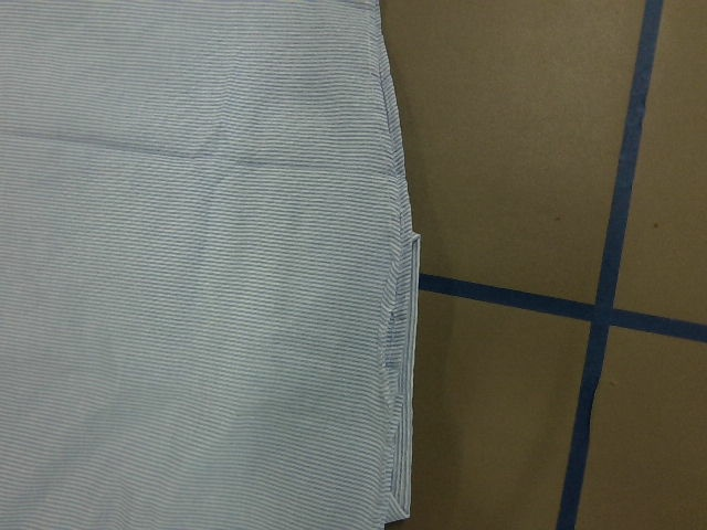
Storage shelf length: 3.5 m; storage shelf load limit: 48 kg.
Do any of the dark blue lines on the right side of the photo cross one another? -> Yes, two dark blue lines cross one another there.
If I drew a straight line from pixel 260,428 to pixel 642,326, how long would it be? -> 229 millimeters
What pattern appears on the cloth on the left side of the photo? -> The cloth has fine, narrow stripes.
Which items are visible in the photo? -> Fabric, a brown surface and dark lines
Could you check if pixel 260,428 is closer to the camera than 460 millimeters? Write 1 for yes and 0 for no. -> 1
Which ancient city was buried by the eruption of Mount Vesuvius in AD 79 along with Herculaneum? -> Pompeii
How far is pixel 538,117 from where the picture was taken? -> 310 millimeters
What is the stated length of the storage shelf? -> 3.5 m
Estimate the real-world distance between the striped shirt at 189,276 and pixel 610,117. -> 273 millimeters
